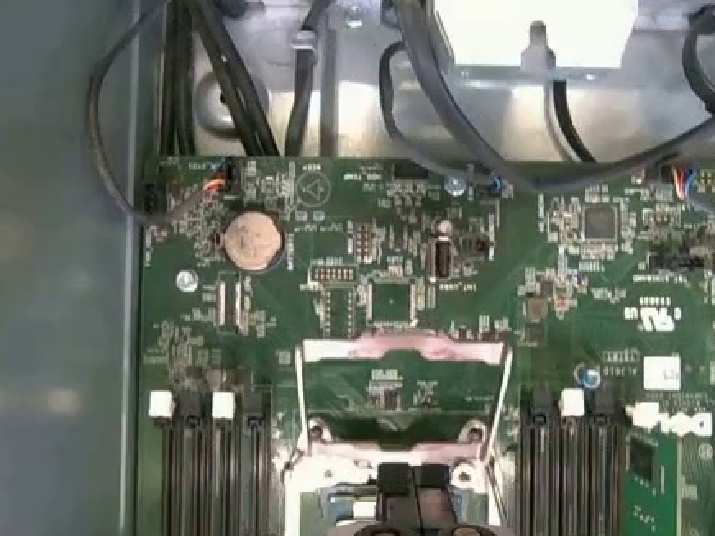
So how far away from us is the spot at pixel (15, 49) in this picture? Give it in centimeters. 14.7
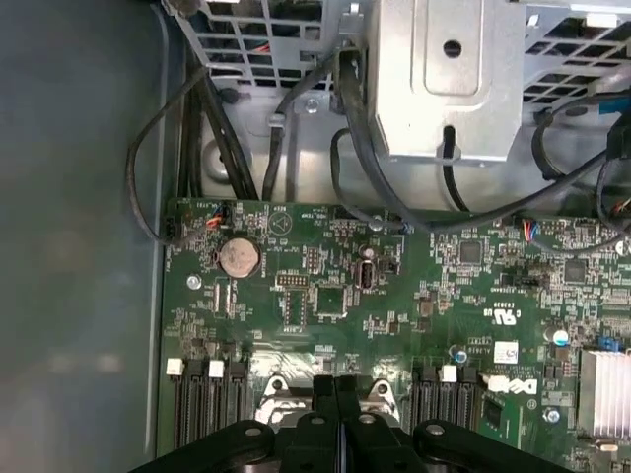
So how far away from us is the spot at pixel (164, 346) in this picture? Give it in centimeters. 20.5
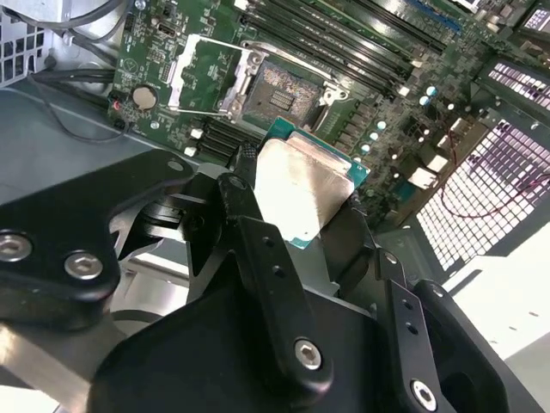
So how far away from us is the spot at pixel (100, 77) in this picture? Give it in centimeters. 30.9
